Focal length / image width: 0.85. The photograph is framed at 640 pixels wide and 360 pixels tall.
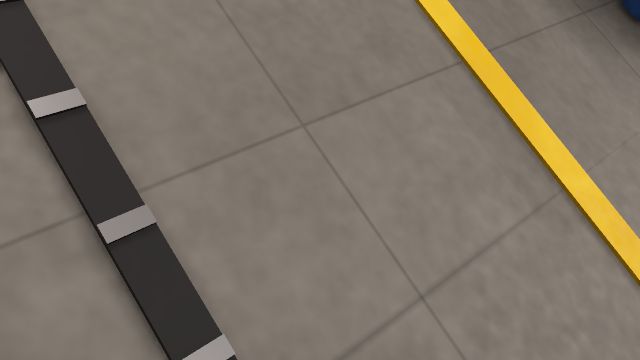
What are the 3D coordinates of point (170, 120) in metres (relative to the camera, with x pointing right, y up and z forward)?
(-0.397, 0.158, 1.460)

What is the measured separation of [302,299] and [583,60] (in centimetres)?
182.7

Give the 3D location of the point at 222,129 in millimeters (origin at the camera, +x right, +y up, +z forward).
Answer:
(-268, 139, 1512)

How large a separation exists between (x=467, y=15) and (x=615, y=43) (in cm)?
90.4

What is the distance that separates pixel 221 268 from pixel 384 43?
1.055 m

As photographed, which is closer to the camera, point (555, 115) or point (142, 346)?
point (142, 346)

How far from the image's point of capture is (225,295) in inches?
50.99

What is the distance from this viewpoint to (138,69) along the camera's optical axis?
149.6cm

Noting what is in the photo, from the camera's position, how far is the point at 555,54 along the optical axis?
2380 millimetres

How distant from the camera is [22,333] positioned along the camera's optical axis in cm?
109.4

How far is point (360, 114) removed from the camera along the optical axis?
1.747m

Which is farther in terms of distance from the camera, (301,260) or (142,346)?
(301,260)

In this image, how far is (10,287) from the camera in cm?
112.4

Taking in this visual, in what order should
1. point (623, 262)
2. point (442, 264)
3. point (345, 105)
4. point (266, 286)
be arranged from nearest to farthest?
point (266, 286) < point (442, 264) < point (345, 105) < point (623, 262)

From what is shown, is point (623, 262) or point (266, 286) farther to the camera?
point (623, 262)

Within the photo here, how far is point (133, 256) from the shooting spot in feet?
4.018

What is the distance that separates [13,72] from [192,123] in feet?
1.434

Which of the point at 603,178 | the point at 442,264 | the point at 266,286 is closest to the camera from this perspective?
the point at 266,286

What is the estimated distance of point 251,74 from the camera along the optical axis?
5.402ft

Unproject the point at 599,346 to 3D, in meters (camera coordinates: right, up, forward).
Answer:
(0.857, -0.511, 1.686)

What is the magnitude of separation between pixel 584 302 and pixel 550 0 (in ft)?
4.962

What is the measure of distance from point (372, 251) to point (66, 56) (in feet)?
3.150

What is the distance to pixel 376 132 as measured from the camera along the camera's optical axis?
173.8 centimetres
